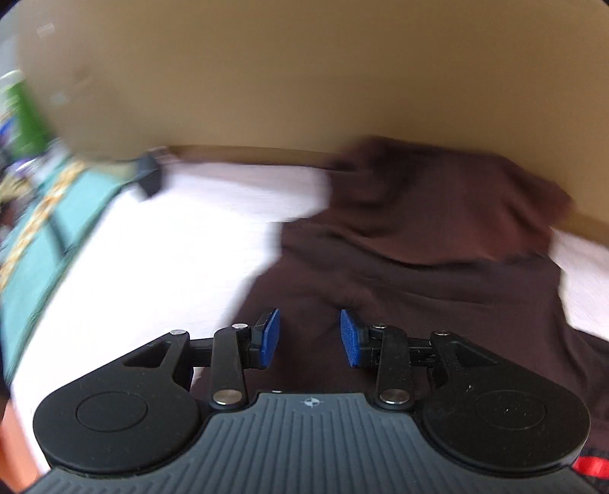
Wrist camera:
[INFO] point 89,337 distance from viewpoint: 19.9 centimeters
[INFO] point 418,312 / point 394,380 distance: 9.9 centimeters
[INFO] camera range to point 394,380: 6.5 centimeters
[INFO] depth order point 360,263 vs point 444,442 - farther: point 360,263
[INFO] point 337,341 ↔ point 89,337 distance: 22.9 centimeters
[INFO] straight-line distance point 444,442 to point 360,263: 13.7 centimeters
[INFO] depth reading for point 418,312: 15.4 centimeters
